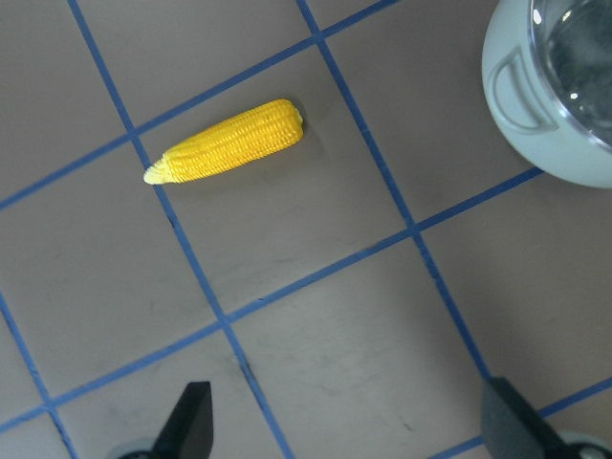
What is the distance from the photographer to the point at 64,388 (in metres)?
0.52

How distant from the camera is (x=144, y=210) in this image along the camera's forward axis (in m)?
0.51

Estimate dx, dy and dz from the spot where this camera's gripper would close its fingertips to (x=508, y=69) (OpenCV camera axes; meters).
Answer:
(0.153, -0.191, 0.207)

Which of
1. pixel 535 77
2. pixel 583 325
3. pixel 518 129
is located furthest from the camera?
pixel 583 325

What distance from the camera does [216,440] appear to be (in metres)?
0.51

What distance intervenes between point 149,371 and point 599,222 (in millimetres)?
530

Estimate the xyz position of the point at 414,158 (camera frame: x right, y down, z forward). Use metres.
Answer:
(0.116, -0.078, 0.491)

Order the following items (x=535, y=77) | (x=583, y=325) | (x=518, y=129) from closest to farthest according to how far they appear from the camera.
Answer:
(x=535, y=77) → (x=518, y=129) → (x=583, y=325)

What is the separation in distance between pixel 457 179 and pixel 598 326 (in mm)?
224

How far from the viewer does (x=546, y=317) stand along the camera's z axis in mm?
487

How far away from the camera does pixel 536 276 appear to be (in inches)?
19.16

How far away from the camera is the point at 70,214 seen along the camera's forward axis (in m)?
0.51

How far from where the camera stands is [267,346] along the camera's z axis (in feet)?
1.65

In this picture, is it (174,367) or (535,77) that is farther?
(174,367)

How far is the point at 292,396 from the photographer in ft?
1.65

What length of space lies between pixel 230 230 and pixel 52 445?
1.083 feet

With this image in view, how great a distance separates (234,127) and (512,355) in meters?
0.39

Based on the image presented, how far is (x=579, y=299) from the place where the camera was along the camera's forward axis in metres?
0.48

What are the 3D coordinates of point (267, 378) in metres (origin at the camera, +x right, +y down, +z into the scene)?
(-0.049, 0.170, 0.503)

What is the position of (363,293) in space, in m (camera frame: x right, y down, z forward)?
(0.060, 0.072, 0.496)

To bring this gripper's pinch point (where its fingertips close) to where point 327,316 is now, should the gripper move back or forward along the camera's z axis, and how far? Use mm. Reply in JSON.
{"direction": "forward", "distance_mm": 338}

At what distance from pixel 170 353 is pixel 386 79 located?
395mm

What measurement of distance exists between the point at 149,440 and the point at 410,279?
1.156 ft

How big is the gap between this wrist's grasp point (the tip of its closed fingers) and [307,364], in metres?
0.35

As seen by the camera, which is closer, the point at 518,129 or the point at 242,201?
the point at 518,129

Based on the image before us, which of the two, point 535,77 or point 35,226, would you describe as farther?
point 35,226

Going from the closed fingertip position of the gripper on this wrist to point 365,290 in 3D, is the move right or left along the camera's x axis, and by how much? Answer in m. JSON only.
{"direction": "right", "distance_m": 0.051}
